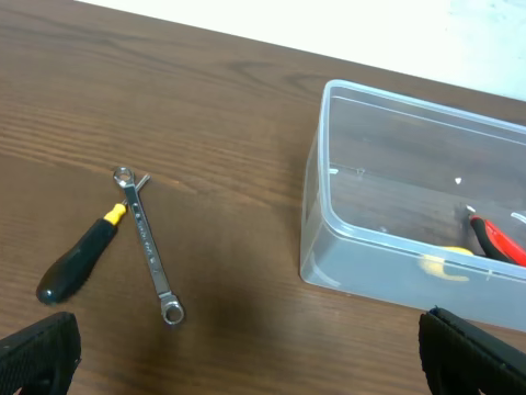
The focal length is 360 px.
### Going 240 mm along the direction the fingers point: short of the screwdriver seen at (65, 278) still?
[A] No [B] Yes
[A] No

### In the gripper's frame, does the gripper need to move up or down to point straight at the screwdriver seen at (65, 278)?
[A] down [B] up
[A] down

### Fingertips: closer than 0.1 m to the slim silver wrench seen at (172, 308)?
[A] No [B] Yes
[A] No

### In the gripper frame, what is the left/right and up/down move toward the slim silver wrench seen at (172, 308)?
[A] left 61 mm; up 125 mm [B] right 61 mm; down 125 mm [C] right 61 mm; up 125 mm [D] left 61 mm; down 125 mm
[D] left 61 mm; down 125 mm

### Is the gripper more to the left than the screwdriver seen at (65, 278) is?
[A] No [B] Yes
[A] No

